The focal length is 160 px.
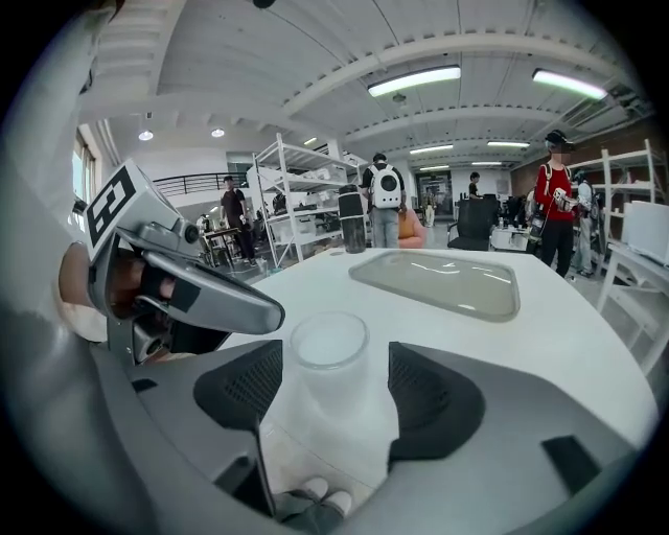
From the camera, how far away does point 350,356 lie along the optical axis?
178mm

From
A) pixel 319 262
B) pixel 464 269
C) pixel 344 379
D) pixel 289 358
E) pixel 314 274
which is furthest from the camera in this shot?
pixel 319 262

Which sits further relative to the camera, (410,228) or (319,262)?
(410,228)

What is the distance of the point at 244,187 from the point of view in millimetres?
7176

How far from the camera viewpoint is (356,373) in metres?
0.155

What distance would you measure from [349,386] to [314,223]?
7.527 ft

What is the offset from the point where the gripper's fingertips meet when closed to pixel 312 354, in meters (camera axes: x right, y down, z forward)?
(-0.021, 0.064, 0.085)

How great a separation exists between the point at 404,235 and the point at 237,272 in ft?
9.740

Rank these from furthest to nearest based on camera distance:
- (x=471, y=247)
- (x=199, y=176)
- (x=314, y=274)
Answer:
(x=199, y=176) → (x=471, y=247) → (x=314, y=274)

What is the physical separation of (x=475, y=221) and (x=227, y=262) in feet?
15.724

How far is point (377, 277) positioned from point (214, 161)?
30.175ft

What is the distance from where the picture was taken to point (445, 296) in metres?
0.250

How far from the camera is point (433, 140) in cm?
365.3

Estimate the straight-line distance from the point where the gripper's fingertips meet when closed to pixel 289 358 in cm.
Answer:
12.1

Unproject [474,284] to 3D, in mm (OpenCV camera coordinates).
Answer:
(288, 39, 259)

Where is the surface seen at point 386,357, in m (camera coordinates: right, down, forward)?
(0.063, 0.110, 0.168)

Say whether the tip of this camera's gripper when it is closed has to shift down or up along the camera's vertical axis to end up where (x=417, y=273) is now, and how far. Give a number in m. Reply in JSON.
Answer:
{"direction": "up", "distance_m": 0.034}

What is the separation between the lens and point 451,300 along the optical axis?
23.5cm

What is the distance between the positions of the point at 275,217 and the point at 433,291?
2184 mm

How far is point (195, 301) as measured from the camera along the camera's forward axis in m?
0.082

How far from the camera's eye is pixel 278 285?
43.0cm

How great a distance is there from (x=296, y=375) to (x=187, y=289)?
150mm

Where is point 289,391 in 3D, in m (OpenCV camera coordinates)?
(-0.048, 0.138, 0.143)

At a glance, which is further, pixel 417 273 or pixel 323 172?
pixel 323 172

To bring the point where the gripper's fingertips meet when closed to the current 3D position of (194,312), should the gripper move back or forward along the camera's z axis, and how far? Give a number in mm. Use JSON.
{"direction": "back", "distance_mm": 25}

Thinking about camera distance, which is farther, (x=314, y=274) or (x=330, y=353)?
(x=314, y=274)

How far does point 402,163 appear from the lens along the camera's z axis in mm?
4952
